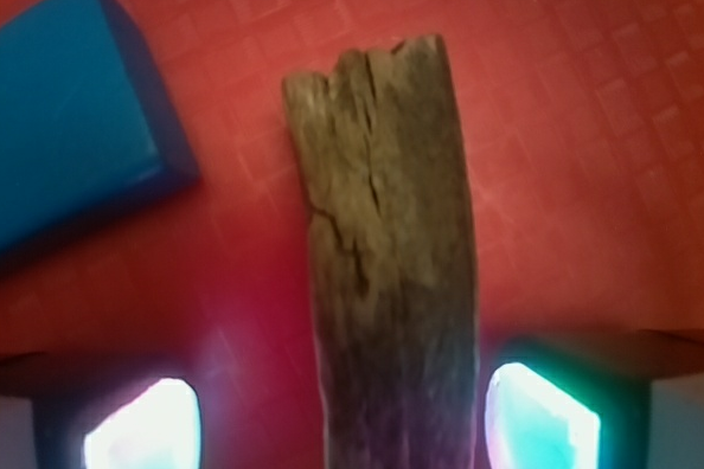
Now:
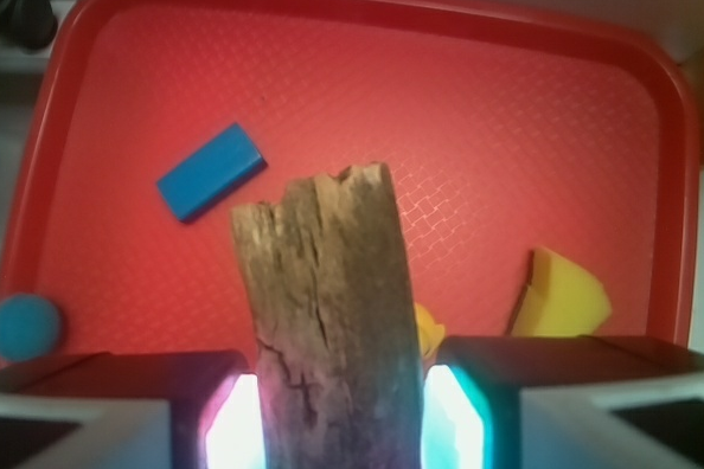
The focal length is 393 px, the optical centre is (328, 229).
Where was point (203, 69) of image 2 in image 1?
out of view
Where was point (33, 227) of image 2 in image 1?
out of view
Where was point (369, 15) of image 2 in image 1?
out of view
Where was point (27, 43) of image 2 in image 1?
out of view
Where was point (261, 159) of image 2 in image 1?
[160, 165]
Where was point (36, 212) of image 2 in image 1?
out of view
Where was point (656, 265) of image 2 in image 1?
out of view
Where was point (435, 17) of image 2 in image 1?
out of view
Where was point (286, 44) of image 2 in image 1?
out of view
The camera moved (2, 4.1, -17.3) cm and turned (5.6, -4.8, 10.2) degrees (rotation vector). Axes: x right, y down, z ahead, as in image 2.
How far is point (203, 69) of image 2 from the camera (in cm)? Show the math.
In image 1: out of view, so can't triangulate
Depth ~ 24.6 cm
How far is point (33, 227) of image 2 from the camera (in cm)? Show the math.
In image 1: out of view, so can't triangulate
Depth ~ 24.0 cm
